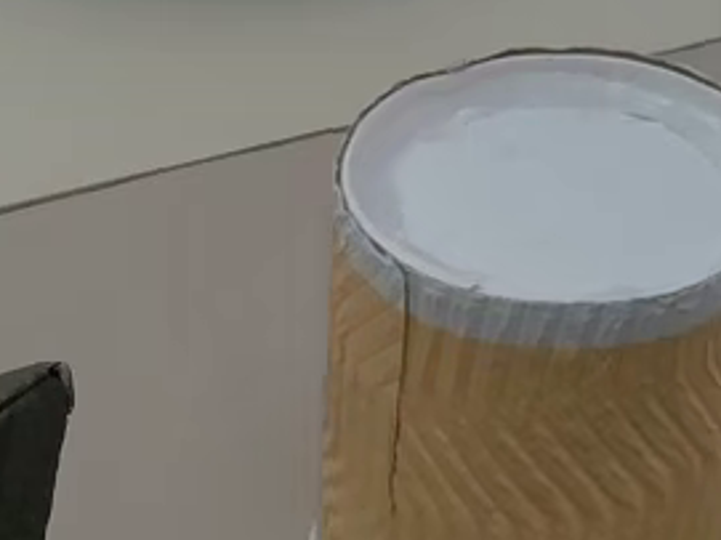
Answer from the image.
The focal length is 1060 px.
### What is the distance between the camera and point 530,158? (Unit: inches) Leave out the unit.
5.3

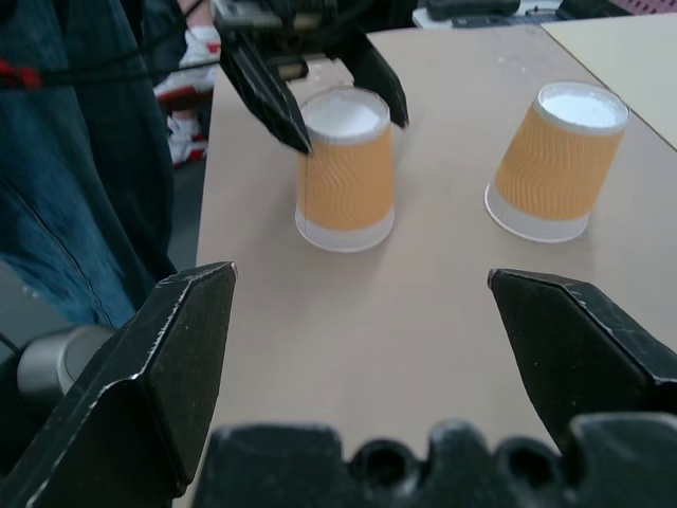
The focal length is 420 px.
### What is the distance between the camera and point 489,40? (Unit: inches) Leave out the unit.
20.8

